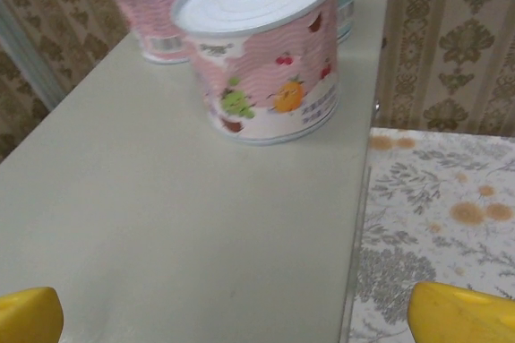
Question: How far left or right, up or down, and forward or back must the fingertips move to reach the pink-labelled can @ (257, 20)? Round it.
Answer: 0.01 m right, 0.07 m up, 0.08 m forward

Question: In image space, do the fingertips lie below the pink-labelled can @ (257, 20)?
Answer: yes

